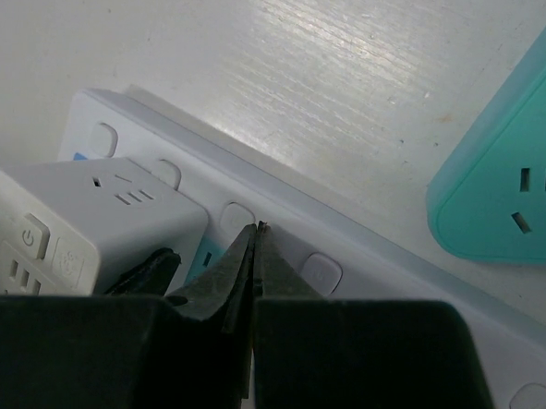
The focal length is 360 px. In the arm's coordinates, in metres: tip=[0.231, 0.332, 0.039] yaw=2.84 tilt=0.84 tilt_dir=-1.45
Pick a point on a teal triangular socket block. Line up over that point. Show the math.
Teal triangular socket block: at (494, 192)
Going straight down, the gripper lands at: (288, 218)
Error right in the picture: about 0.082 m
Error up in the picture: about 0.021 m
Picture right, in the arm's axes = (cos(yaw), sin(yaw)) = (cos(2.84), sin(2.84)) = (-0.955, 0.297)
Picture up, in the arm's axes = (-sin(yaw), cos(yaw)) = (-0.297, -0.955)
Move = error right * picture right + error up * picture up = 0.082 * (-0.955, 0.297) + 0.021 * (-0.297, -0.955) = (-0.085, 0.004) m
Goal = tip + move = (0.231, 0.332) + (-0.085, 0.004) = (0.146, 0.336) m
Distance to move = sqrt((-0.085)^2 + 0.004^2) = 0.085 m
Lined up before moving (within 0.02 m)? 0.085 >= 0.02, so no
